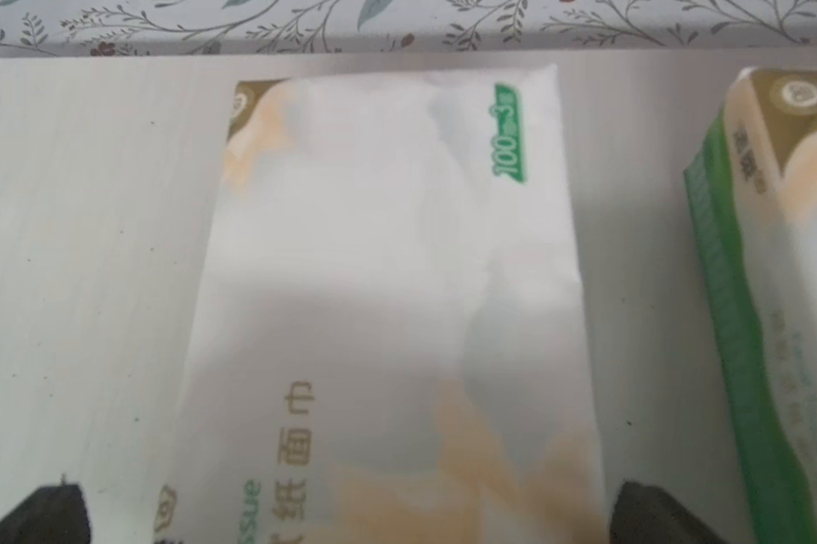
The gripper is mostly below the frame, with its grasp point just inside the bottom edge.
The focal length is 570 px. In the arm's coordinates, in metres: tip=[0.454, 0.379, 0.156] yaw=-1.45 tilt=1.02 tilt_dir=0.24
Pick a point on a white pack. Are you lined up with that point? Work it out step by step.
White pack: pixel (387, 273)
Spot straight below the gripper: (361, 529)
Gap right in the image ≈ 0.006 m
Gap up in the image ≈ 0.047 m
Image right, in the arm's axes = (cos(yaw), sin(yaw)) = (cos(-1.45), sin(-1.45)) = (0.121, -0.993)
Image up, in the arm's axes = (-sin(yaw), cos(yaw)) = (0.993, 0.121)
Move = gap right × image right + gap up × image up = 0.006 × (0.121, -0.993) + 0.047 × (0.993, 0.121) = (0.047, 0.000) m
New position = tip + move = (0.454, 0.379) + (0.047, 0.000) = (0.501, 0.379) m
Length of the move = √(0.047² + 0.000²) = 0.047 m
Lined up (within 0.02 m)? 0.047 ≥ 0.02, so no
